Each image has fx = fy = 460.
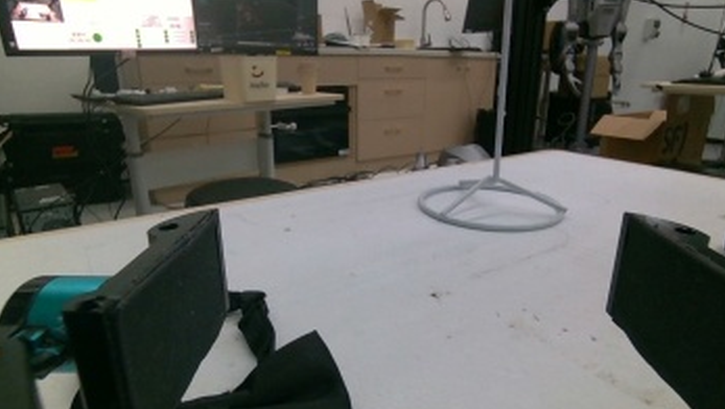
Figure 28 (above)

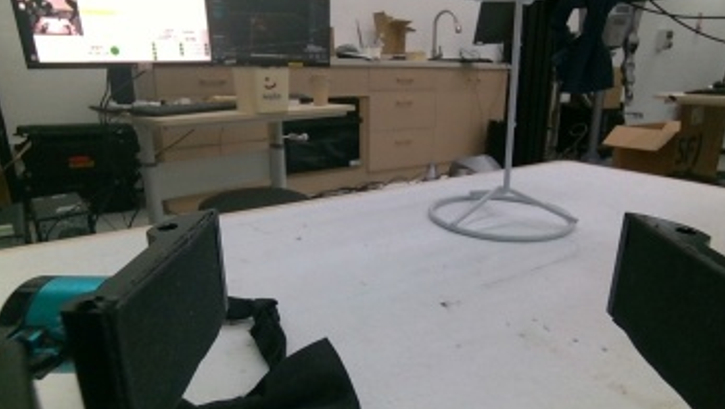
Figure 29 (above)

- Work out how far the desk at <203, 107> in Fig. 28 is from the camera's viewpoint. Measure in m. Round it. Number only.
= 1.4
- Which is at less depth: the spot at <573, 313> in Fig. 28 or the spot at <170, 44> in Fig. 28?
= spot at <573, 313> in Fig. 28
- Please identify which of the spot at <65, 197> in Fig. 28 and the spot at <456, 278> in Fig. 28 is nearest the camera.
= spot at <456, 278> in Fig. 28
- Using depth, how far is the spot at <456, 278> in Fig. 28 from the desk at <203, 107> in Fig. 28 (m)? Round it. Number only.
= 1.3
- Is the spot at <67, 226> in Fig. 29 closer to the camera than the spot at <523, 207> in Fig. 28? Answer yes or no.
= No
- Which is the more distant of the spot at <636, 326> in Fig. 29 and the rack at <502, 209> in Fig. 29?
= rack at <502, 209> in Fig. 29
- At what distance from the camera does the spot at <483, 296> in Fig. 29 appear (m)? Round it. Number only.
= 0.3
